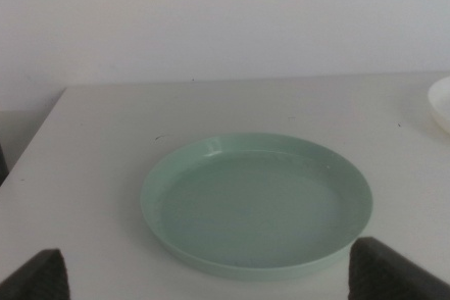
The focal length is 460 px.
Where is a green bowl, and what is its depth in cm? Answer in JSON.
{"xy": [257, 203], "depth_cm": 40.0}
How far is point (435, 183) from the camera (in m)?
0.41
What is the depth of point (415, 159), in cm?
44.6
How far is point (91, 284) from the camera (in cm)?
33.3
